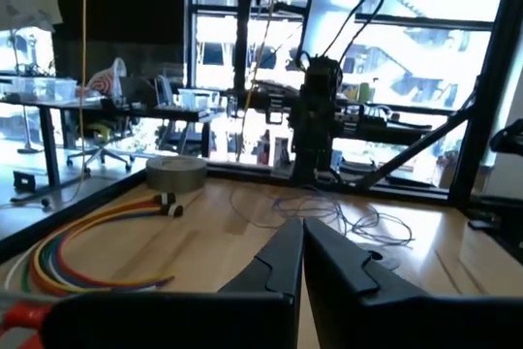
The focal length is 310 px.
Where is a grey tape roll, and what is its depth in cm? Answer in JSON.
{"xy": [176, 173], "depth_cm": 66.8}
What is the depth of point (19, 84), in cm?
231.5
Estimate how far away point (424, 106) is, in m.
3.069
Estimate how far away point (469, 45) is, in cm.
289.8
